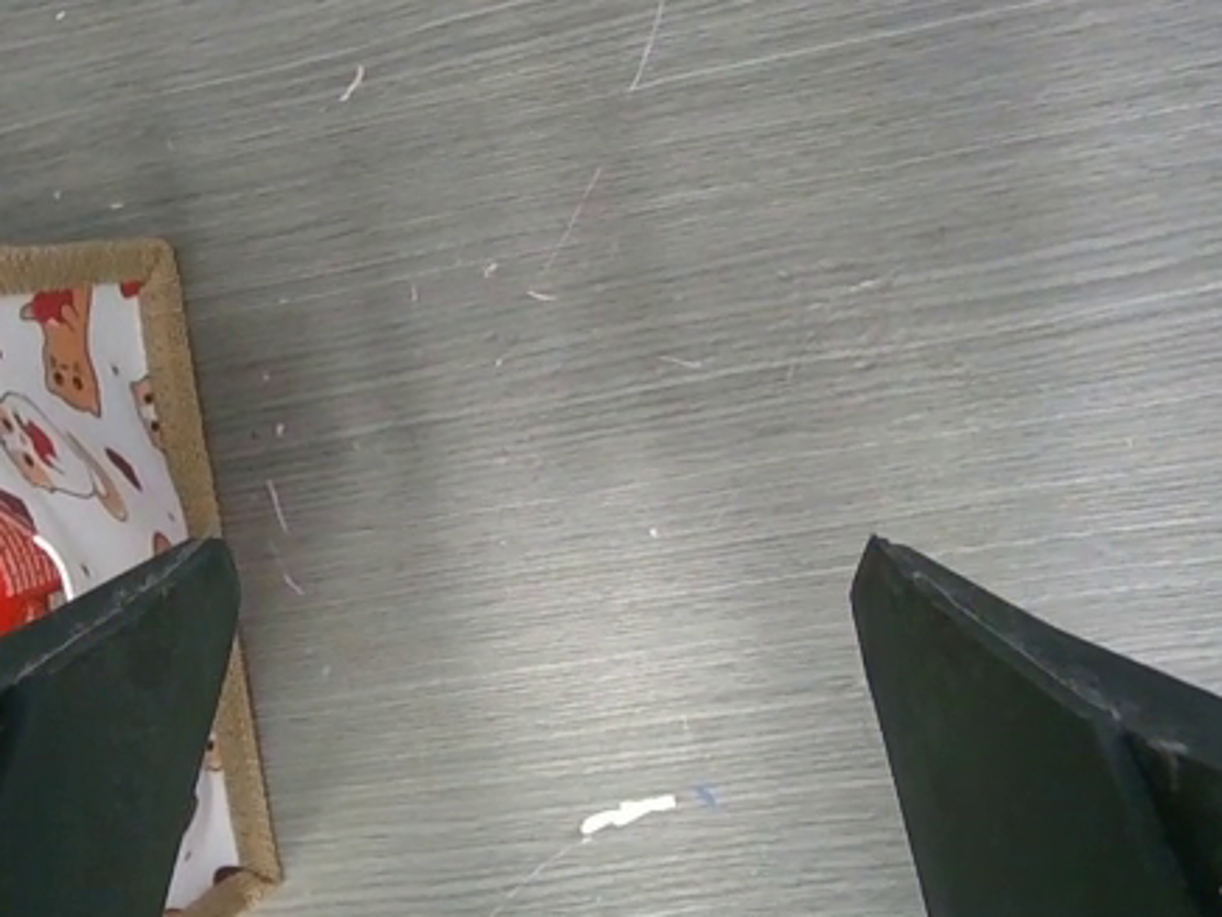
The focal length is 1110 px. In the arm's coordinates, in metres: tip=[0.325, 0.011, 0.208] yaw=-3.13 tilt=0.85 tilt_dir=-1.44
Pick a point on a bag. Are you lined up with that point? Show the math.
Bag: pixel (32, 368)
Going straight down, the gripper lands at: (636, 465)
Error right in the picture ≈ -0.152 m
Error up in the picture ≈ 0.030 m
Picture right, in the arm's axes = (cos(yaw), sin(yaw)) = (cos(-3.13), sin(-3.13)) = (-1.000, -0.012)
Picture up, in the arm's axes = (-sin(yaw), cos(yaw)) = (0.012, -1.000)
Move = error right * picture right + error up * picture up = -0.152 * (-1.000, -0.012) + 0.030 * (0.012, -1.000) = (0.152, -0.028) m
Goal = tip + move = (0.325, 0.011) + (0.152, -0.028) = (0.477, -0.017) m
Distance to move = sqrt(0.152^2 + (-0.028)^2) = 0.155 m
Lined up (within 0.02 m)? 0.155 >= 0.02, so no
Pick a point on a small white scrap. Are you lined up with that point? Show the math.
Small white scrap: pixel (623, 811)
Going straight down, the gripper lands at: (636, 465)
Error right in the picture ≈ -0.005 m
Error up in the picture ≈ -0.112 m
Picture right, in the arm's axes = (cos(yaw), sin(yaw)) = (cos(-3.13), sin(-3.13)) = (-1.000, -0.012)
Picture up, in the arm's axes = (-sin(yaw), cos(yaw)) = (0.012, -1.000)
Move = error right * picture right + error up * picture up = -0.005 * (-1.000, -0.012) + (-0.112) * (0.012, -1.000) = (0.004, 0.112) m
Goal = tip + move = (0.325, 0.011) + (0.004, 0.112) = (0.329, 0.123) m
Distance to move = sqrt(0.004^2 + 0.112^2) = 0.112 m
Lined up (within 0.02 m)? 0.112 >= 0.02, so no
